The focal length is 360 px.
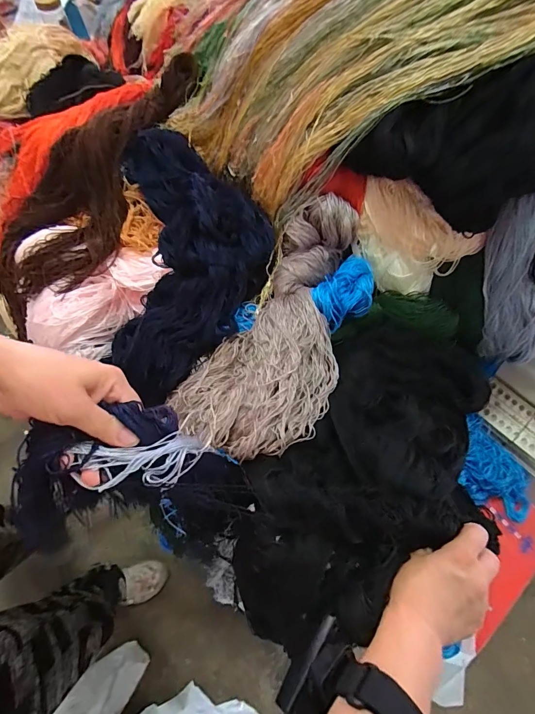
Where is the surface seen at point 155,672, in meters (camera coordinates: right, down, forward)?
(-0.276, 0.777, 0.887)

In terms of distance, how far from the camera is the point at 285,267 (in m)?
0.43

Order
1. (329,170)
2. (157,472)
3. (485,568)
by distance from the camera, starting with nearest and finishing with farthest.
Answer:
(157,472), (485,568), (329,170)

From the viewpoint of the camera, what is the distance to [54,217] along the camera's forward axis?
52.2 cm

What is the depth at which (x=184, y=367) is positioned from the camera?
423 mm

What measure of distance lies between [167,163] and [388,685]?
0.59 metres

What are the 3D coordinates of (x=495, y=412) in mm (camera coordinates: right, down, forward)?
(357, 86, 563)

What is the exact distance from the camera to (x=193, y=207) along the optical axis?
451 millimetres

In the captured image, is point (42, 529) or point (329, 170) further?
point (42, 529)

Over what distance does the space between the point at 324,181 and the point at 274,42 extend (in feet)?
0.58

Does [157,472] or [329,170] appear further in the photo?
[329,170]

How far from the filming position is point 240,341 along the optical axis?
0.42 metres

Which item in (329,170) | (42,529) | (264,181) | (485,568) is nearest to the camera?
(485,568)

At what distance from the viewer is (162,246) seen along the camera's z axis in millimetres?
464

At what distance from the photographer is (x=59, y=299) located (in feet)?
1.58

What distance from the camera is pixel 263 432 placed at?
34.4cm

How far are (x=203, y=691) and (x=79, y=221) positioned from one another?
1.07 m

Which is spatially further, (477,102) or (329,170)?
(329,170)

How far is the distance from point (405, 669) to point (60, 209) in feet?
2.11

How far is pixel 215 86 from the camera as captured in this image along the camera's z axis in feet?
1.61

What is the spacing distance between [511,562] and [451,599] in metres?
0.31

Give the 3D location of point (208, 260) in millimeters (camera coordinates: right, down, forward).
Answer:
(-73, -119, 444)

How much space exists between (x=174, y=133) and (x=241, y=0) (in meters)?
0.18
